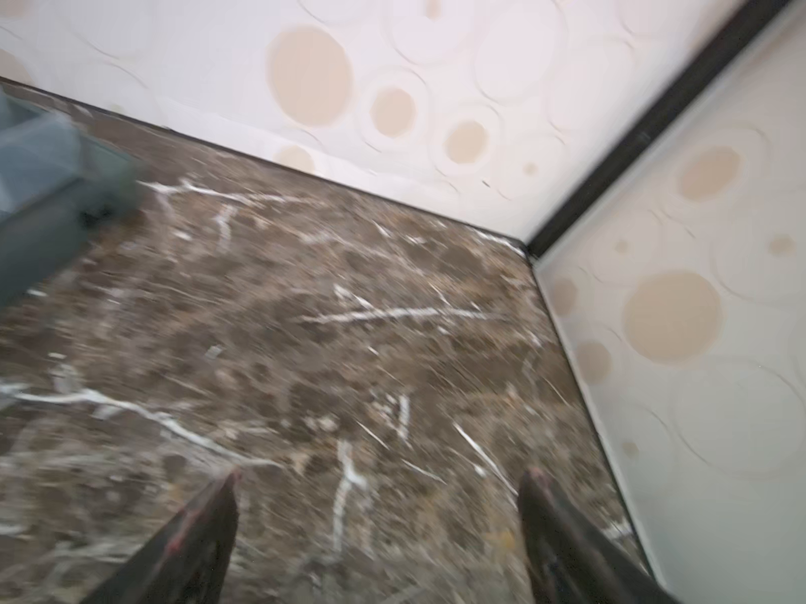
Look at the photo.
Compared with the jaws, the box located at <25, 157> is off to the left.
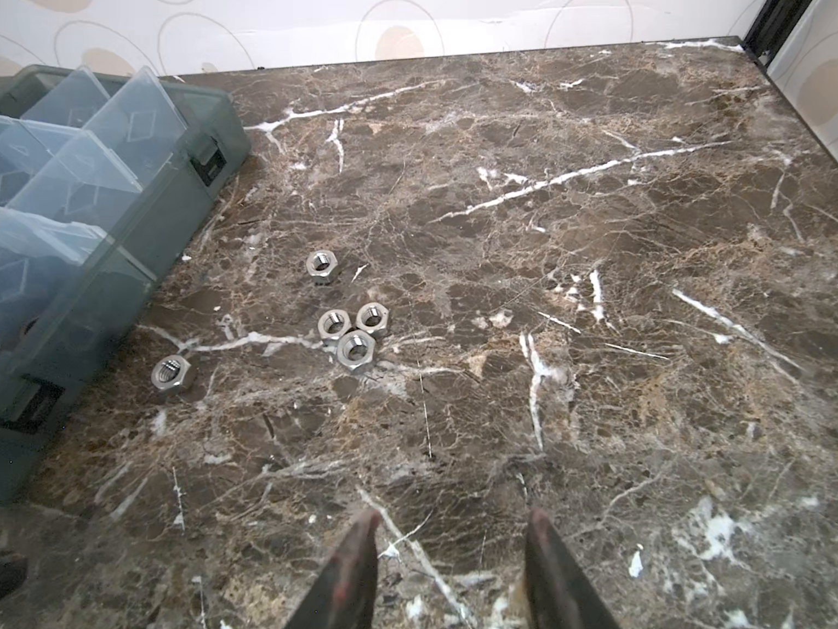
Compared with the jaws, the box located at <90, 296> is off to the left.
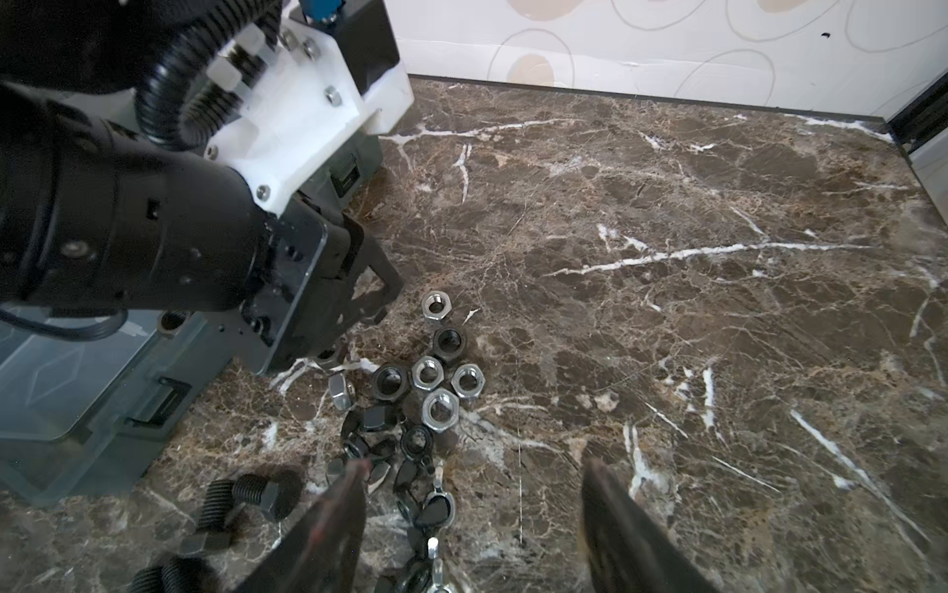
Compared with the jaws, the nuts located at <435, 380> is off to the left.
